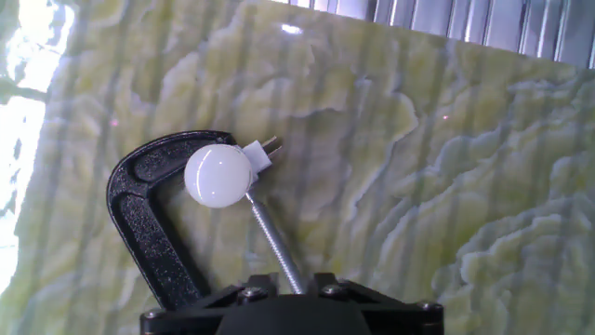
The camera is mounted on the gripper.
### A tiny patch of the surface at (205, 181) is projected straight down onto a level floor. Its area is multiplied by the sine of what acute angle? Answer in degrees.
81°

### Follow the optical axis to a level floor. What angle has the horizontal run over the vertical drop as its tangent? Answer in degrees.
3°

